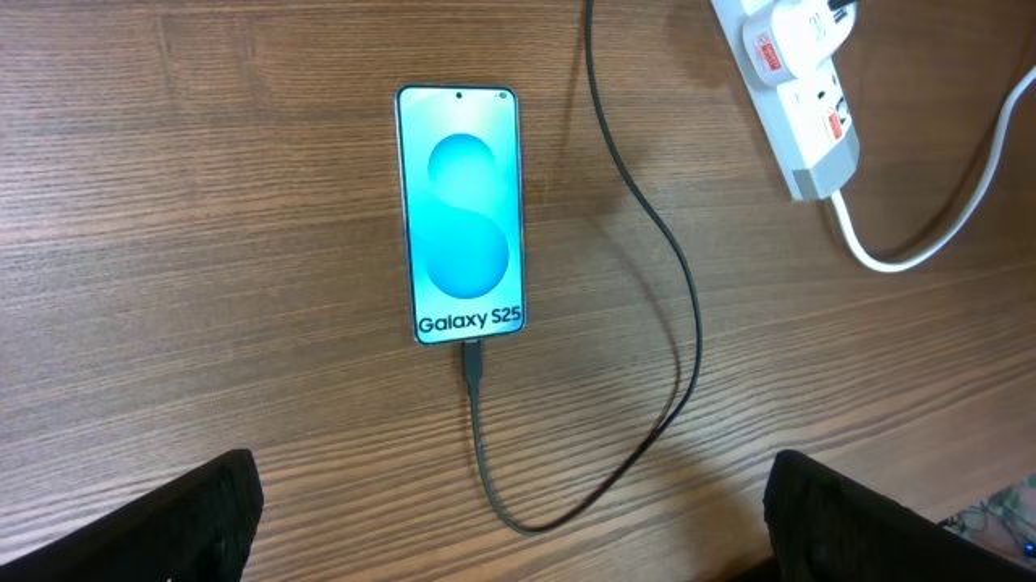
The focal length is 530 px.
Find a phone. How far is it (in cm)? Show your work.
Location: (455, 120)
Edges: (456, 87), (469, 339)
Size in pixels = √((469 − 456)² + (339 − 87)²) = 252 px
Physical size ≈ 14.4 cm
Depth = focal length × physical size ÷ size in pixels = 530 × 14.4 ÷ 252 = 30.3 cm
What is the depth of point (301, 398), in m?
0.294
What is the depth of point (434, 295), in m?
0.306
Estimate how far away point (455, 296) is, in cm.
31.0
